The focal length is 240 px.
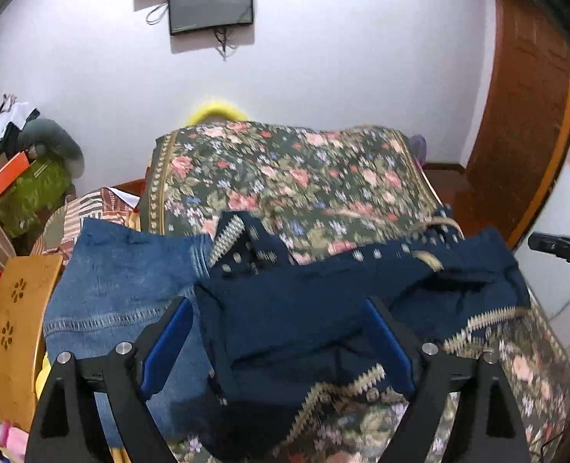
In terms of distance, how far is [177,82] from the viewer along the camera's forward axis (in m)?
0.950

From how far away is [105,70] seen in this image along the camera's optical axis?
743 mm

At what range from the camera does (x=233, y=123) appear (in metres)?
0.580

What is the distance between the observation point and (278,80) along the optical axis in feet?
3.558

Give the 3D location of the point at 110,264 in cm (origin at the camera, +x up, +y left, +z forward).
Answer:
(-3.8, 20.4, 22.2)

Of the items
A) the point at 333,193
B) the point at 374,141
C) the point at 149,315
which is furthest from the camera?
the point at 374,141

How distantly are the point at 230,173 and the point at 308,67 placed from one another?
995 mm

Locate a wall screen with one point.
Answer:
(210, 6)

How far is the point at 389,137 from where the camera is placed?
2.120ft

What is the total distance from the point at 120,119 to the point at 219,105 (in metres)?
0.577

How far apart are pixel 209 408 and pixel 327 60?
4.714 feet

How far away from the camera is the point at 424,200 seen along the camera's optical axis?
0.570 metres

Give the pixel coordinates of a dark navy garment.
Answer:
[315, 315]

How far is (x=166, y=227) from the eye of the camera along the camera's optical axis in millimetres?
377

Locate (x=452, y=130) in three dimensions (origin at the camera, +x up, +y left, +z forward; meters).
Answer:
(0.865, -1.437, 1.517)

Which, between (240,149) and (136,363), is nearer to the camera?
(136,363)

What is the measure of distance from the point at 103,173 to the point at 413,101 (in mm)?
2112

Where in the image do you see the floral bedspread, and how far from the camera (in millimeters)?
(296, 179), 513 millimeters

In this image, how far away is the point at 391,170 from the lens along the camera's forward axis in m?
0.583

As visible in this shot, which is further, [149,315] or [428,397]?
[149,315]
